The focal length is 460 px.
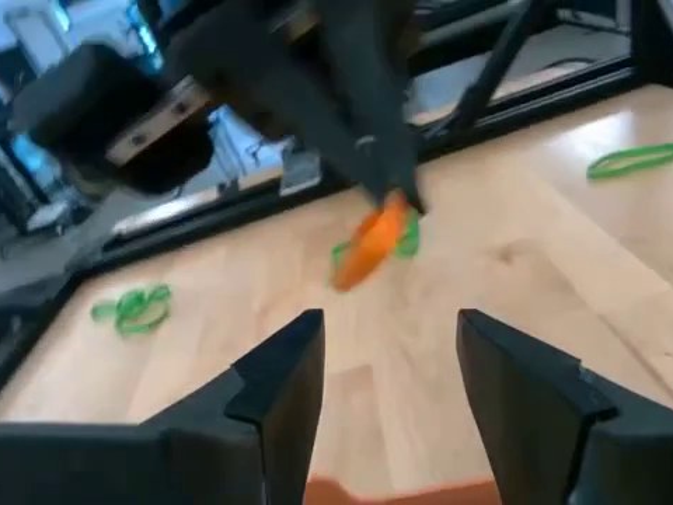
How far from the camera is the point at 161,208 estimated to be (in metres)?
0.67

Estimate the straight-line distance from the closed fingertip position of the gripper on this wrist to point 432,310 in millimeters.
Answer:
214

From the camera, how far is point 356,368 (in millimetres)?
296

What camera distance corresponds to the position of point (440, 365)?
0.27m

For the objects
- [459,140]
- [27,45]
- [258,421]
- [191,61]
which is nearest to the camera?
[258,421]

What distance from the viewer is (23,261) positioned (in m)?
3.58

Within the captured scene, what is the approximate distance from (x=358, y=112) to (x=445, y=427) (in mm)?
181

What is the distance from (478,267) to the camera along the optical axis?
336mm

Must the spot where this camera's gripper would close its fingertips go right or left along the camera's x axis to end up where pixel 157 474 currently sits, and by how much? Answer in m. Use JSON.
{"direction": "left", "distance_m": 0.028}

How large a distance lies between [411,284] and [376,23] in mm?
244

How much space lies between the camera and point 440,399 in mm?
253

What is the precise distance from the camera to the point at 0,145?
367.3 cm

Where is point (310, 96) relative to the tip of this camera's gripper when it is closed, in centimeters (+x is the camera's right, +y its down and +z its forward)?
(-2.2, -6.5, 2.1)

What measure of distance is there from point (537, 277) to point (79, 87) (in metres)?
0.28

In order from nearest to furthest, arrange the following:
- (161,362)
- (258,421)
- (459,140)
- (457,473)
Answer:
(258,421), (457,473), (161,362), (459,140)

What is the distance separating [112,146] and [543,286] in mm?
261

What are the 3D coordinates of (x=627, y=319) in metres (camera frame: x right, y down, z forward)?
(0.167, 0.038, 0.251)

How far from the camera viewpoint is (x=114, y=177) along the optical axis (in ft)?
0.56

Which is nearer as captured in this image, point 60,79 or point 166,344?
point 60,79

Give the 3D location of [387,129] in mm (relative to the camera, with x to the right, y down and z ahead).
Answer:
(14, -33, 122)

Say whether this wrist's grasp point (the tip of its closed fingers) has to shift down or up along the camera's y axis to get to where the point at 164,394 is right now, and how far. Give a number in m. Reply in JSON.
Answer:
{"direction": "down", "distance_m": 0.086}

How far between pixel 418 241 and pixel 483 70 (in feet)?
0.74

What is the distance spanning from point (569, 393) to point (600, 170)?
383 mm

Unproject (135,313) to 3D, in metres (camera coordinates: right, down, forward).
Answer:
(-0.201, 0.061, 0.460)

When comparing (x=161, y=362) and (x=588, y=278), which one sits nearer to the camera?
(x=588, y=278)

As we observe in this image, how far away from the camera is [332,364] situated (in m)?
0.31

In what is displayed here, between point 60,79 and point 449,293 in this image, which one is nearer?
point 60,79
